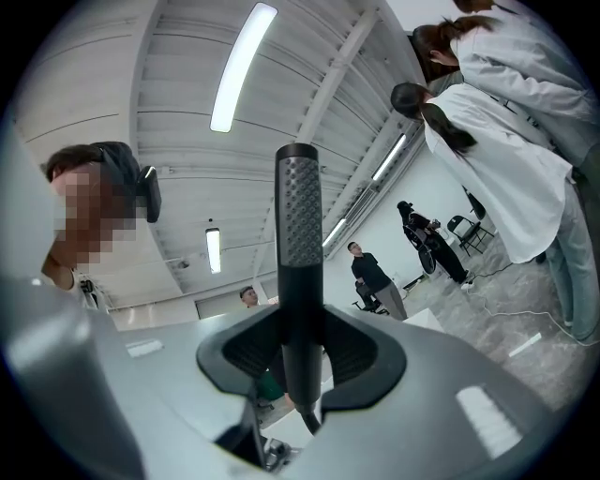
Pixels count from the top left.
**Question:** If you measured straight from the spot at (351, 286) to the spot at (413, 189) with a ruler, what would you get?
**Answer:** roughly 330.6 centimeters

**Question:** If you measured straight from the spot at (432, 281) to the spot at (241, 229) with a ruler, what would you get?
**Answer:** roughly 409.2 centimeters

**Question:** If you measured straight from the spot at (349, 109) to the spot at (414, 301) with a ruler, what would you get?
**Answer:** roughly 366.6 centimeters

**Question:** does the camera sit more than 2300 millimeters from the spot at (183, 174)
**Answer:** No.

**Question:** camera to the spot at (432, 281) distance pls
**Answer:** The camera is 239.3 centimeters from the spot at (432, 281).

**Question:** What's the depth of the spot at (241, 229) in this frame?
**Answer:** Roughly 237.0 centimeters.

